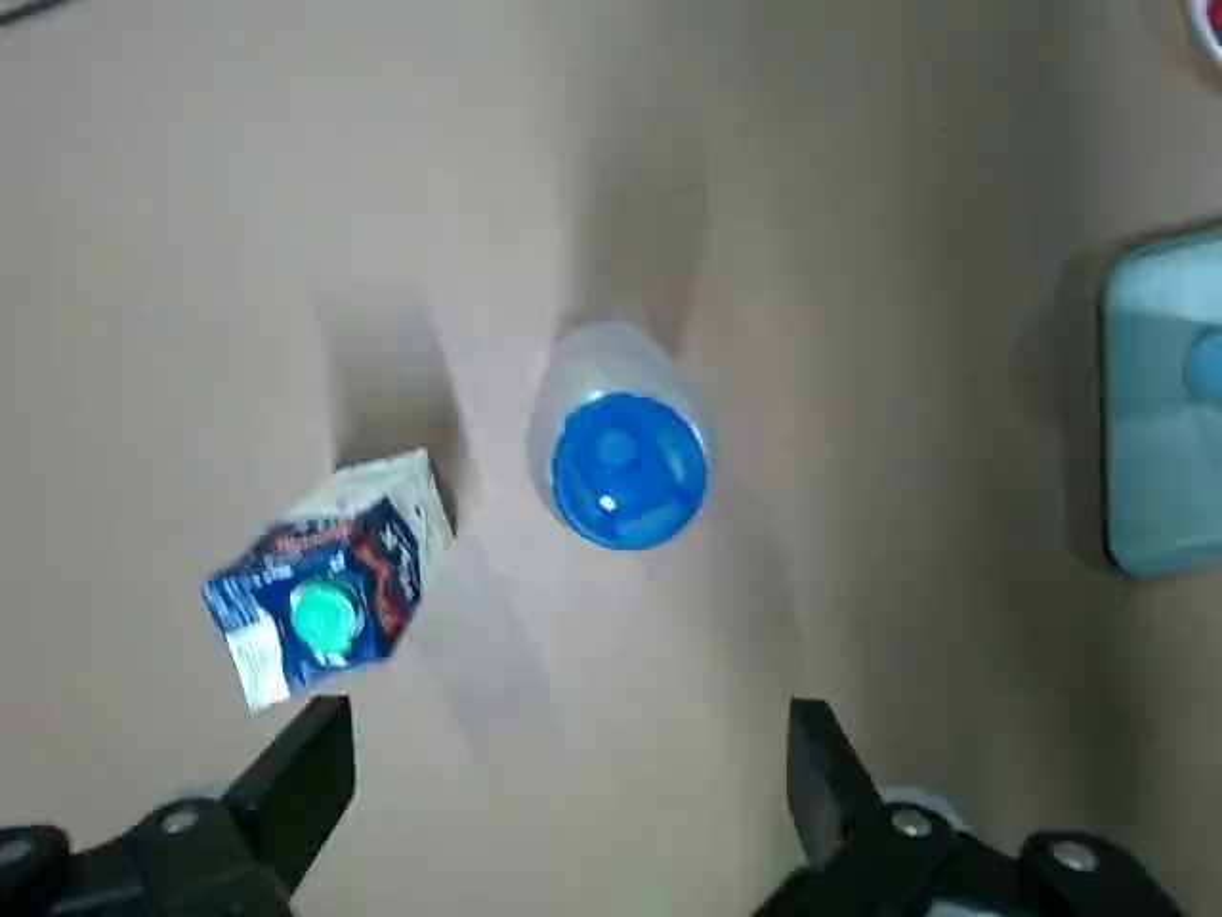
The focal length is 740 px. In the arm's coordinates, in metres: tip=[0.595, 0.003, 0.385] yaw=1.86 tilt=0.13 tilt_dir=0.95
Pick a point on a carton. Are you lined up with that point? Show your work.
Carton: pixel (329, 577)
Spot straight below the gripper: (571, 516)
Offset right in the image ~ -0.119 m
Offset up in the image ~ -0.047 m
Image right, in the arm's axes = (cos(yaw), sin(yaw)) = (cos(1.86), sin(1.86)) = (-0.285, 0.958)
Image up, in the arm's axes = (-sin(yaw), cos(yaw)) = (-0.958, -0.285)
Move = offset right * image right + offset up * image up = -0.119 * (-0.285, 0.958) + (-0.047) * (-0.958, -0.285) = (0.079, -0.101) m
Goal = tip + move = (0.595, 0.003) + (0.079, -0.101) = (0.674, -0.098) m
Distance to move = sqrt(0.079**2 + (-0.101)**2) = 0.128 m
Lined up (within 0.02 m)? 0.128 >= 0.02, so no
